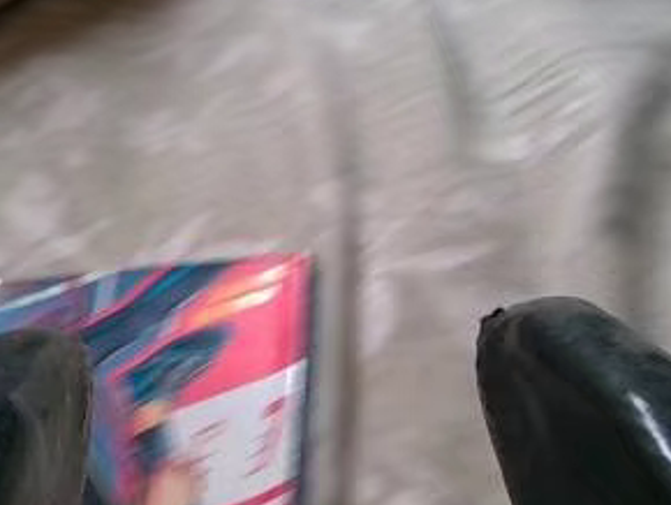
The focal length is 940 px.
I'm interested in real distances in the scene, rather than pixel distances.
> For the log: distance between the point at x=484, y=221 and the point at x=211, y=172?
It's about 11.3 centimetres.
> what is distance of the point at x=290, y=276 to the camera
About 30.7 centimetres from the camera.
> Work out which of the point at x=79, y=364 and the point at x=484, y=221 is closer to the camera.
That would be the point at x=79, y=364.
